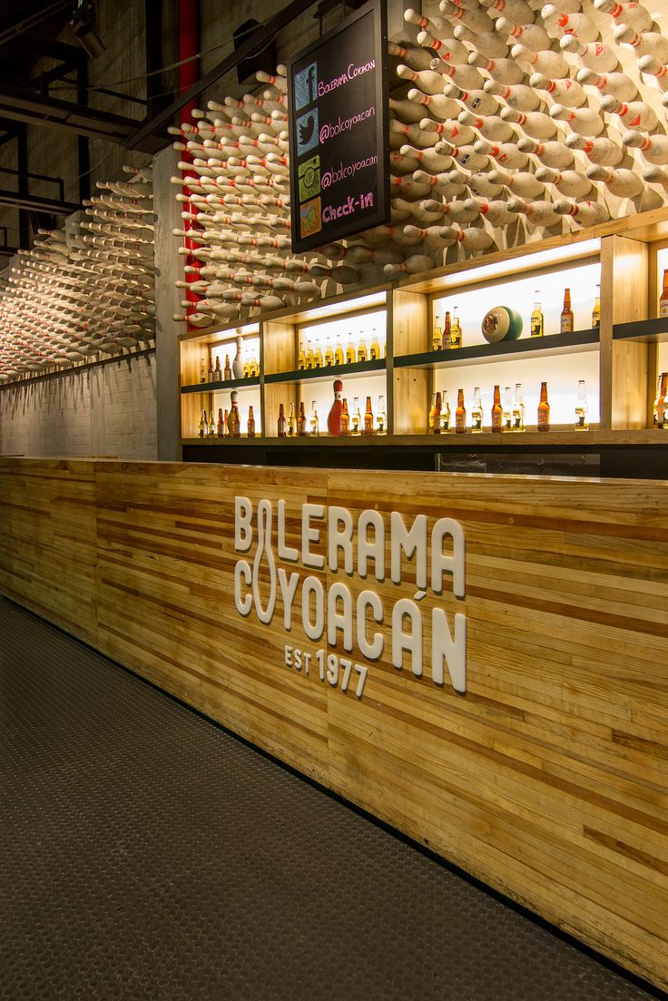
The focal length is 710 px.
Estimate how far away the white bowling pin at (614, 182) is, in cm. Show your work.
Edge pixels: (587, 178), (643, 184)
Actual size ≈ 23.2 cm
Size in pixels = √((643 − 587)² + (184 − 178)²) = 56 px
Depth = focal length × actual size / size in pixels = 710 × 23.2 / 56 = 294.1 cm
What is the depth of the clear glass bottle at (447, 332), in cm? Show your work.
Edge pixels: (447, 310), (447, 349)
Actual size ≈ 21.4 cm
Size in pixels = 349 − 310 = 39 px
Depth = focal length × actual size / size in pixels = 710 × 21.4 / 39 = 389.6 cm
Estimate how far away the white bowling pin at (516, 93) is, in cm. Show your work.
Edge pixels: (484, 84), (541, 104)
Actual size ≈ 26.2 cm
Size in pixels = √((541 − 484)² + (104 − 84)²) = 60 px
Depth = focal length × actual size / size in pixels = 710 × 26.2 / 60 = 310.0 cm
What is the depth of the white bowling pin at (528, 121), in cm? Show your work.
Edge pixels: (503, 108), (556, 135)
Actual size ≈ 25.9 cm
Size in pixels = √((556 − 503)² + (135 − 108)²) = 59 px
Depth = focal length × actual size / size in pixels = 710 × 25.9 / 59 = 311.7 cm
